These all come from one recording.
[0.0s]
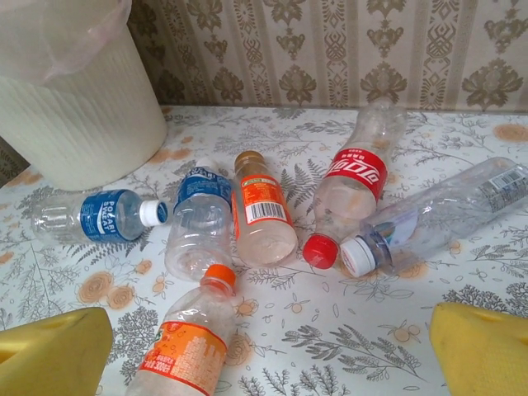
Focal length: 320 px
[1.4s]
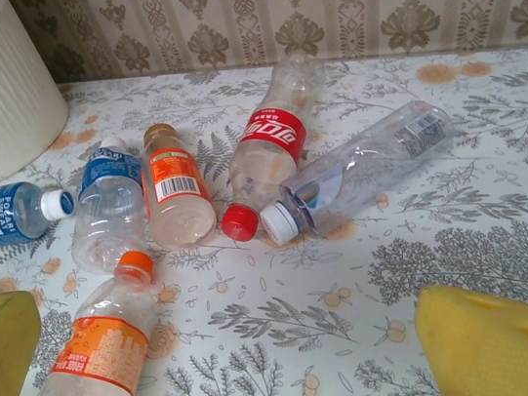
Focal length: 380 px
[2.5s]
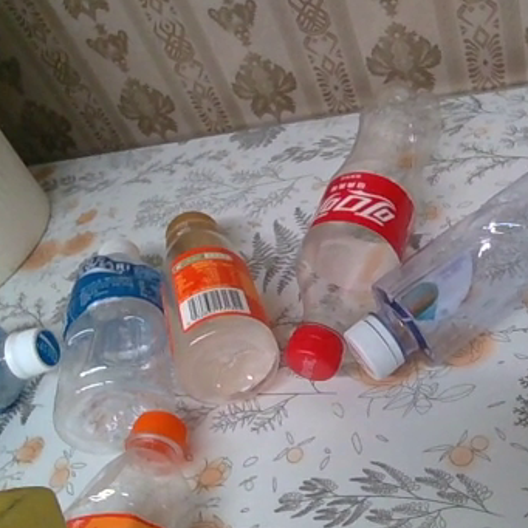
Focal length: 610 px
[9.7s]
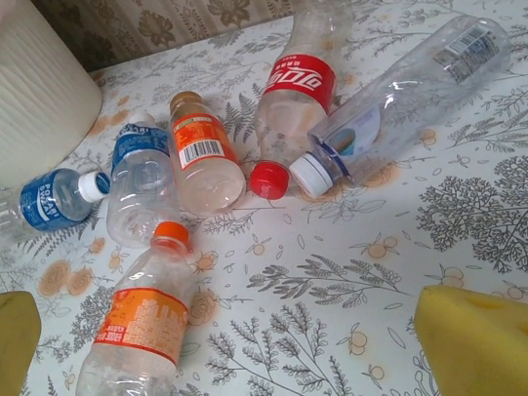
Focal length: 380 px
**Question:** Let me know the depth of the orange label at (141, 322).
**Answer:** 25.3 centimetres

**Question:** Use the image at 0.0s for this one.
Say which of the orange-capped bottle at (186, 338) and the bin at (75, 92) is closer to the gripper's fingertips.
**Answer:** the orange-capped bottle

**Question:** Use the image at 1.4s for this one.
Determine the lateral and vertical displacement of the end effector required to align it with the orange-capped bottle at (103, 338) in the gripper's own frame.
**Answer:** left: 8.2 centimetres / down: 14.7 centimetres

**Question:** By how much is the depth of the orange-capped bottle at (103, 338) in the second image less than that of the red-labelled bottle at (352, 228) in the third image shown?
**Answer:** 9.0 centimetres

